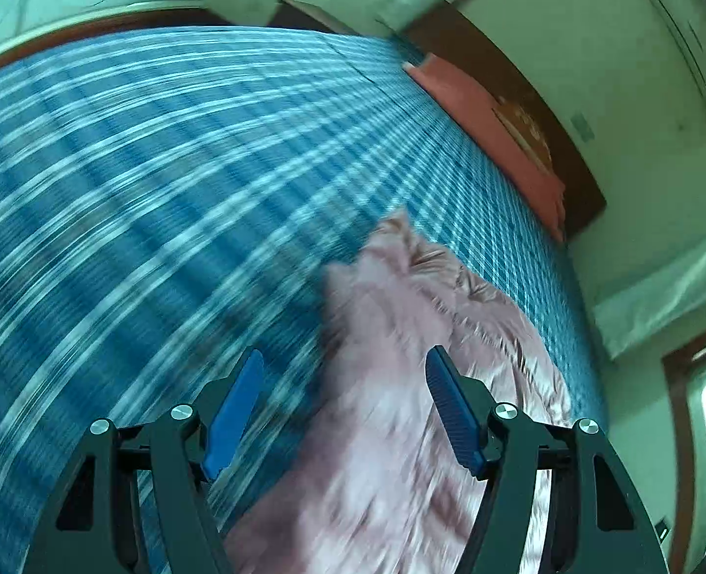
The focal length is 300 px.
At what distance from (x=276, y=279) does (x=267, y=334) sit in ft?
0.132

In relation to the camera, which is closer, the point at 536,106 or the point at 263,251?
the point at 263,251

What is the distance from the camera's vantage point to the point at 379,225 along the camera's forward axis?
29.2cm

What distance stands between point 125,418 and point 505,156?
130.7cm

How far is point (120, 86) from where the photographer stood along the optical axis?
0.166 metres

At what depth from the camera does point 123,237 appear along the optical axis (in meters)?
0.139

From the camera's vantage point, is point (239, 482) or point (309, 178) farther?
point (309, 178)

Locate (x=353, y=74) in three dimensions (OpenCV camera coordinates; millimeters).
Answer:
(4, -428, 511)

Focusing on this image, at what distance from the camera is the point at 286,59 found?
37.2 cm

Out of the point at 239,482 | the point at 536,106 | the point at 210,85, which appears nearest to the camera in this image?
the point at 239,482

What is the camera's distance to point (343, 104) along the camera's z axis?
0.402m

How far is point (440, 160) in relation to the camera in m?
0.555

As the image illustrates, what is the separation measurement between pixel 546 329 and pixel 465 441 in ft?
1.954

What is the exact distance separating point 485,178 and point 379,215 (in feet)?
1.995

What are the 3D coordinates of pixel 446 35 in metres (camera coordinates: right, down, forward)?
(0.493, -1.278, 1.111)

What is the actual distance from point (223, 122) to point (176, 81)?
78 millimetres

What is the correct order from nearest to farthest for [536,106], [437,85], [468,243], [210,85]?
[210,85] → [468,243] → [437,85] → [536,106]

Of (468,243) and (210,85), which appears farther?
(468,243)

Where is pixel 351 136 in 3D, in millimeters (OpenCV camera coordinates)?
(-1, -195, 365)

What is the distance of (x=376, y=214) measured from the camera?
1.022ft

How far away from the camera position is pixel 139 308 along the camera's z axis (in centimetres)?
13.3

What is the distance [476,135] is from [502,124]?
0.600 feet

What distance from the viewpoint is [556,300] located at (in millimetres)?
710
